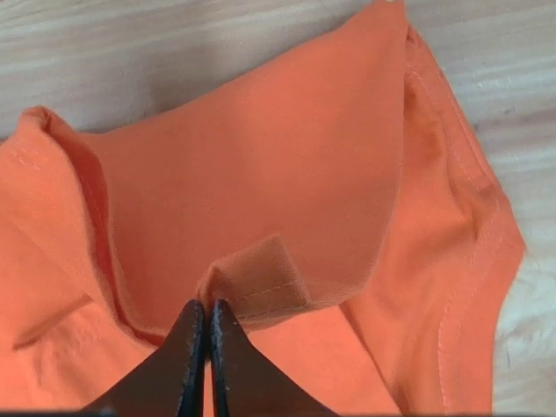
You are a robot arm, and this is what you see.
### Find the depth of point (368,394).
Roughly 28cm from the viewpoint.

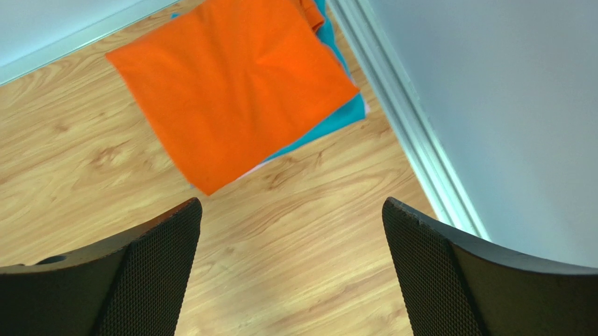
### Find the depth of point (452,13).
Roughly 31cm from the viewpoint.

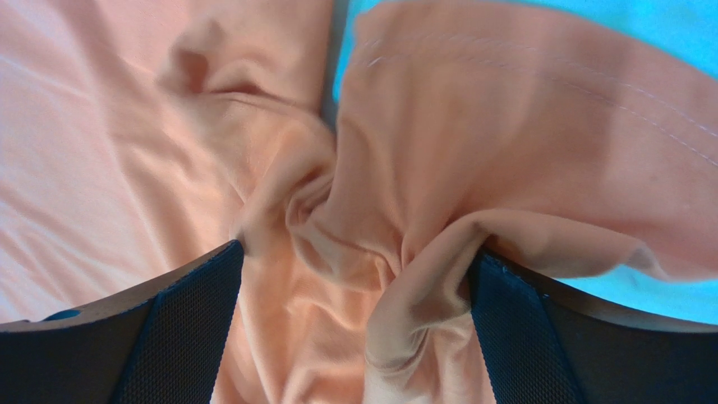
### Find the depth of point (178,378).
Roughly 9cm from the viewpoint.

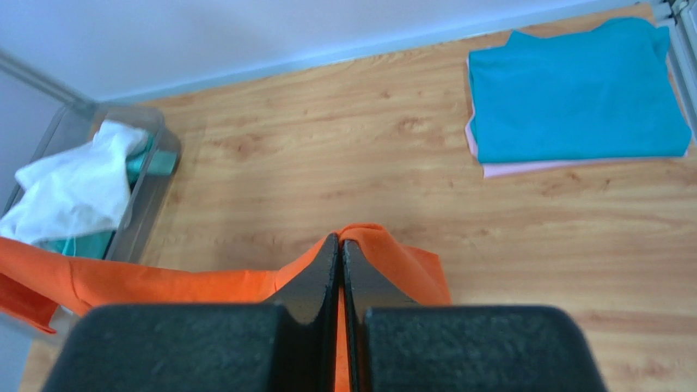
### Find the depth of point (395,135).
Roughly 57cm from the viewpoint.

